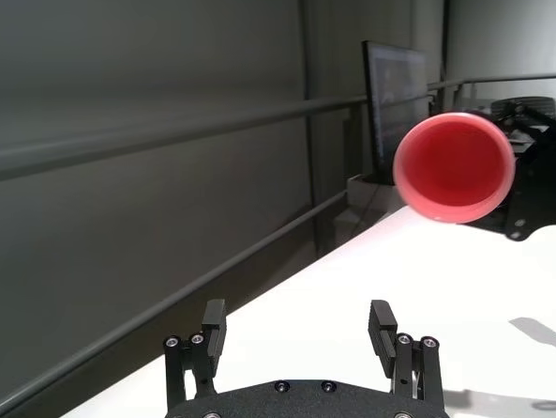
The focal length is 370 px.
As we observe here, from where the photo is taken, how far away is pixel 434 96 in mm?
2721

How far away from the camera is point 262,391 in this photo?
10.7 cm

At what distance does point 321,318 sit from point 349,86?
1528mm

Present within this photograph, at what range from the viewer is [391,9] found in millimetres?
2113

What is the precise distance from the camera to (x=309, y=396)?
0.343ft

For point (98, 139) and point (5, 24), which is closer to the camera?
point (98, 139)

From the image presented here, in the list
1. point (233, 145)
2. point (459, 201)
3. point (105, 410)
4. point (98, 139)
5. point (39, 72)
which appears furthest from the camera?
point (233, 145)

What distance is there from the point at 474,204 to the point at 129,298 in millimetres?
870

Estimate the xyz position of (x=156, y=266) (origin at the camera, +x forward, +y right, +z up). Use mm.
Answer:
(971, -322, -151)

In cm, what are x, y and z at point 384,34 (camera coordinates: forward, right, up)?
(207.8, 60.8, 99.1)

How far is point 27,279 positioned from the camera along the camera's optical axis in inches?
28.19

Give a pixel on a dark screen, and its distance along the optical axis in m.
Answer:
(395, 80), 1.218 m

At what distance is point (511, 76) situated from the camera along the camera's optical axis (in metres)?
3.067

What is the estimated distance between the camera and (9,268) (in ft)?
2.258

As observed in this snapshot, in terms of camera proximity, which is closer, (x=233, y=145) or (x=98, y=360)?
(x=98, y=360)

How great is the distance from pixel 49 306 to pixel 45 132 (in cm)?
35.4

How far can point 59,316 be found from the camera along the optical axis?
774mm

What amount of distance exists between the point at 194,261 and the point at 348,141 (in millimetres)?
768
